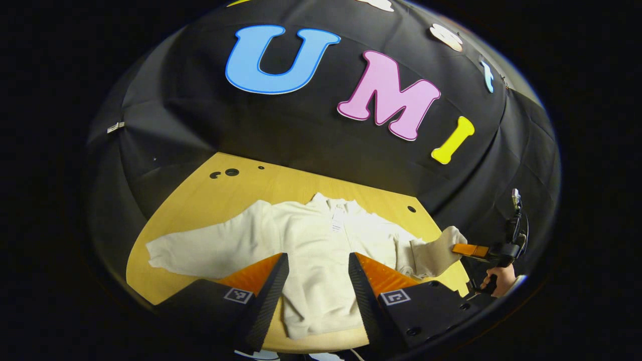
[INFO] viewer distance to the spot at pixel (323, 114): 49.7 centimeters.
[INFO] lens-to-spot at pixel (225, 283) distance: 7.7 centimeters.
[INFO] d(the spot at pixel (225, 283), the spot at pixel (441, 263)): 48.9 centimeters.
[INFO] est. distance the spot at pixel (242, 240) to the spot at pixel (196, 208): 19.6 centimeters.
